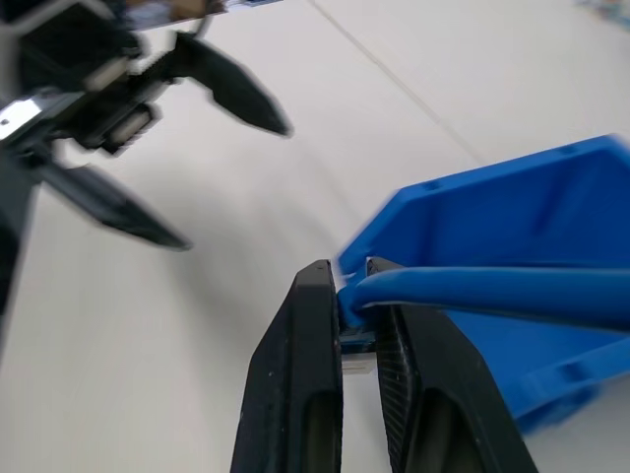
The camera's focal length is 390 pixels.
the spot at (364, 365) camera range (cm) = 10.9
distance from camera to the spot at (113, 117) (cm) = 19.1
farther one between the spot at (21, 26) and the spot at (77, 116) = spot at (77, 116)
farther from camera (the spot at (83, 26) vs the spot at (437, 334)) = spot at (83, 26)
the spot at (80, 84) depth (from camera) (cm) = 16.3
